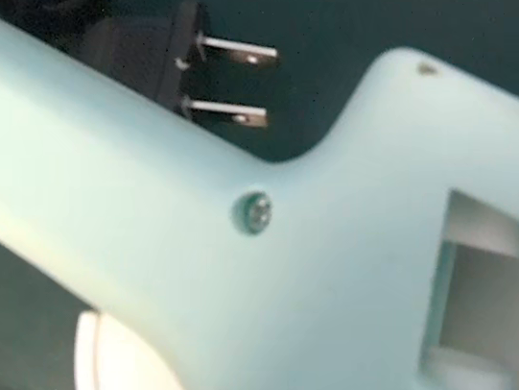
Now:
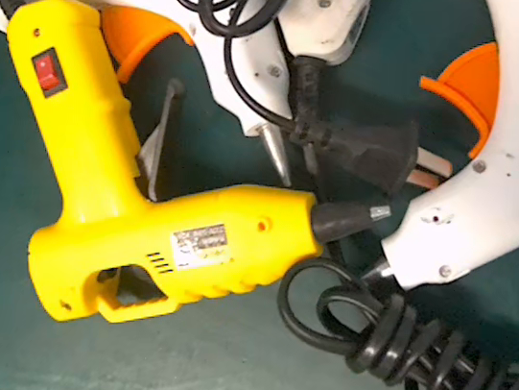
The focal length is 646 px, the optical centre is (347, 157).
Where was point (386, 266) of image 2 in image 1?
out of view
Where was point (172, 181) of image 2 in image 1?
out of view
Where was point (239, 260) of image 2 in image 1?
out of view
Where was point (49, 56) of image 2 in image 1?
out of view
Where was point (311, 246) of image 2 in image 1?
out of view
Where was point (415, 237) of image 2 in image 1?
out of view
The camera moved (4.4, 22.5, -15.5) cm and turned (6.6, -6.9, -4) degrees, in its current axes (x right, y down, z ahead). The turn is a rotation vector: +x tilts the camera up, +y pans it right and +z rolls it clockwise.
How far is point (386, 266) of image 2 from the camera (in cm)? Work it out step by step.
Same point in image 1: out of view, so can't triangulate
Depth by eye ≈ 23.3 cm
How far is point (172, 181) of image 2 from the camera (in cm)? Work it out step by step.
Same point in image 1: out of view, so can't triangulate
Depth by eye ≈ 26.2 cm
